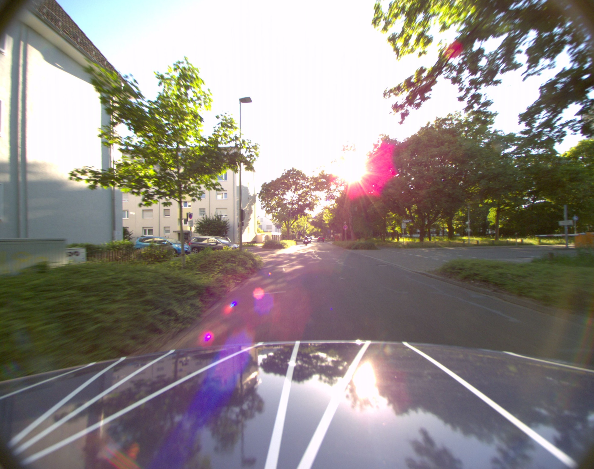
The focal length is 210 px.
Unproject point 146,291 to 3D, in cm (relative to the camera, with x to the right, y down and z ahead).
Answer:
(-271, 98, 372)

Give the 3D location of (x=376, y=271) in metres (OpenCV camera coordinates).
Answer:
(3.67, 1.64, 9.73)

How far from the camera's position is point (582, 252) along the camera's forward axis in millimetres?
8952

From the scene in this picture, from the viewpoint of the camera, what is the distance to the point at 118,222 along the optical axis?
12188 millimetres

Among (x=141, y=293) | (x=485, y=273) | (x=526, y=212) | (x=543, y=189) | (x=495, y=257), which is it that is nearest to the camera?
(x=141, y=293)

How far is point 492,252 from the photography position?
15.7 metres

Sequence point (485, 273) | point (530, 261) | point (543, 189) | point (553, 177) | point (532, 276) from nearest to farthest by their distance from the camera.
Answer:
1. point (532, 276)
2. point (485, 273)
3. point (530, 261)
4. point (553, 177)
5. point (543, 189)

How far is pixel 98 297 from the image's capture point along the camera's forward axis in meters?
3.09

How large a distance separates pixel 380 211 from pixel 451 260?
1160 centimetres

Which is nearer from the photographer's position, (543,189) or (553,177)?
(553,177)

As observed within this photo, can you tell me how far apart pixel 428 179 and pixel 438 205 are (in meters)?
2.95

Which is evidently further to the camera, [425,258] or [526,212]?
[526,212]

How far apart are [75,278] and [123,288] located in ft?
3.10

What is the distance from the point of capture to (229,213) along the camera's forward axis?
31723 mm

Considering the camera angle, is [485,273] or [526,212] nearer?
[485,273]

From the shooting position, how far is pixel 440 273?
8484 mm

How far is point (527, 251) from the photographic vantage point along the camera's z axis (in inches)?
600

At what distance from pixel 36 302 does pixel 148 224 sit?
3592 cm

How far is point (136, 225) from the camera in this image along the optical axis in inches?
1279

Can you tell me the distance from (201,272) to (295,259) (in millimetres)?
8260

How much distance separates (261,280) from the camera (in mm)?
7910

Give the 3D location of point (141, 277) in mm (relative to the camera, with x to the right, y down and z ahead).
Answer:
(-3475, 911, 4640)

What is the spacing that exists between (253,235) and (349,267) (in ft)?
104
